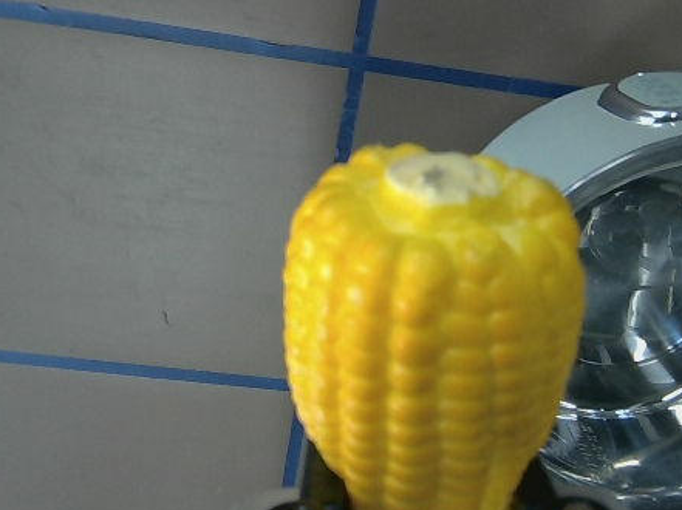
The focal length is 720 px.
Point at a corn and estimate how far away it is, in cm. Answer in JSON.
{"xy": [435, 282], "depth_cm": 10.1}
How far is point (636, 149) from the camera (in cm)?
33.0
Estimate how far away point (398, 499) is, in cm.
12.0
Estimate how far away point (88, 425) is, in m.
0.520
